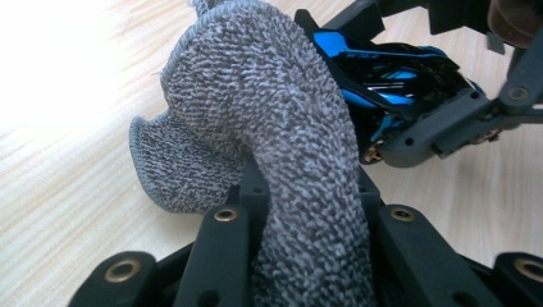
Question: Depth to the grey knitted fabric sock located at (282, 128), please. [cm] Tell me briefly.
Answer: The depth of the grey knitted fabric sock located at (282, 128) is 8.1 cm.

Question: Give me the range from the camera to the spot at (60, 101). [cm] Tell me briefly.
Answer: From the lens, the spot at (60, 101) is about 18.7 cm away.

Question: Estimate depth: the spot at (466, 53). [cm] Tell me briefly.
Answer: The depth of the spot at (466, 53) is 33.4 cm.

